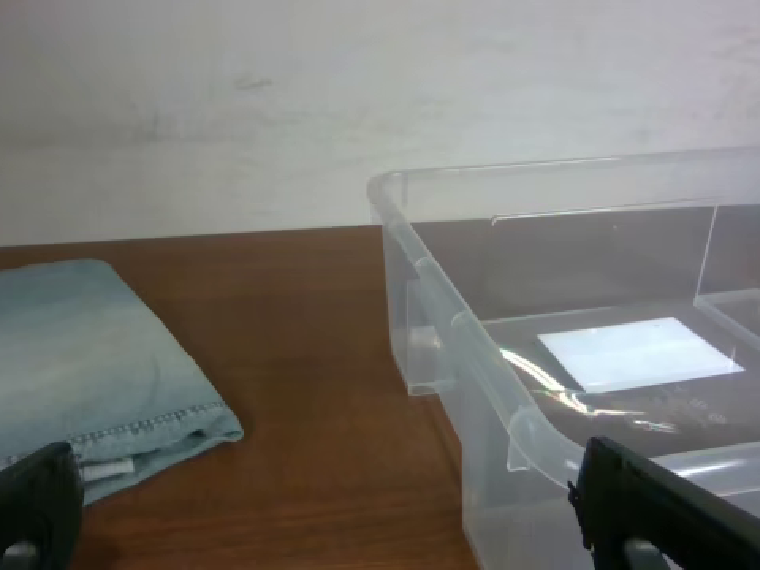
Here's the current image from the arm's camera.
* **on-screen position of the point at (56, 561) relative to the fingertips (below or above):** below
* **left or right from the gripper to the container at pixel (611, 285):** right
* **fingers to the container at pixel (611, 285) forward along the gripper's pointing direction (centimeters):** 32.0
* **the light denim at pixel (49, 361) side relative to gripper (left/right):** left
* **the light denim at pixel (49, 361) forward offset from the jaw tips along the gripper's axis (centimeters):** 21.3
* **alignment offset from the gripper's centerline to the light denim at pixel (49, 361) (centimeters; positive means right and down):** (-18.9, 12.3)
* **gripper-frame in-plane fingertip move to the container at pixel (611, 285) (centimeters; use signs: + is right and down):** (23.5, 11.8)
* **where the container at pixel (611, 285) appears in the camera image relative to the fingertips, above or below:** above
